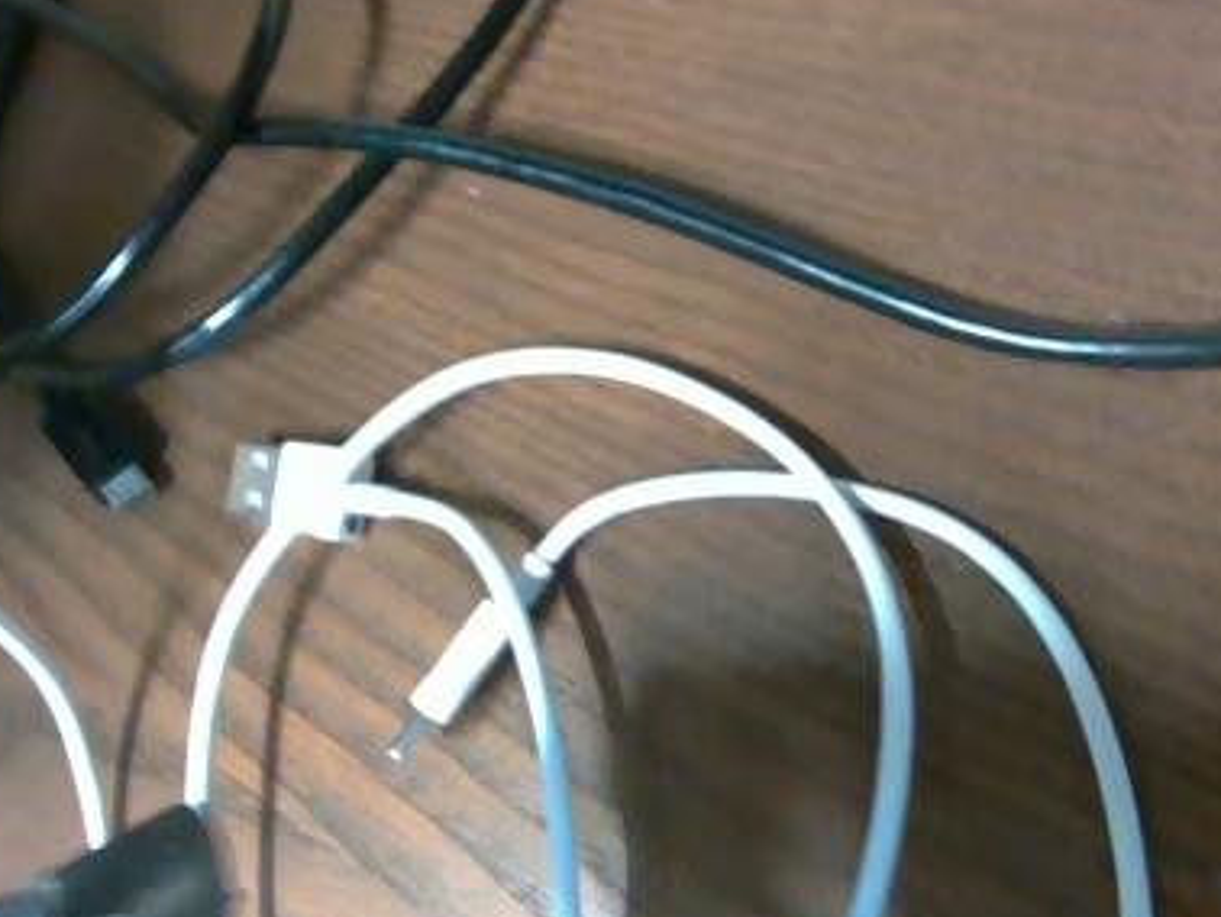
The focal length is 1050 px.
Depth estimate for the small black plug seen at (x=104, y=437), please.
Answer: About 176 millimeters
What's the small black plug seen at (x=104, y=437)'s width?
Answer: About 15 millimeters
